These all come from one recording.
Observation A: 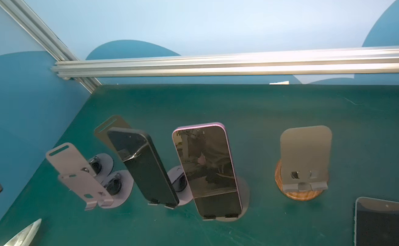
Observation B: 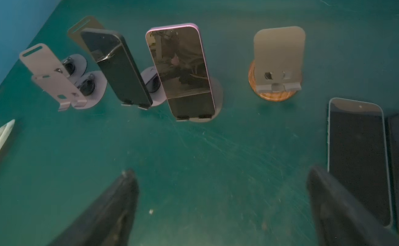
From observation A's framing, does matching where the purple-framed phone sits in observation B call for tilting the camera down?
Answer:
yes
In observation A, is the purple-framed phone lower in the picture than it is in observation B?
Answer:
yes
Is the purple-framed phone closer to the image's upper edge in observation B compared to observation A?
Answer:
yes
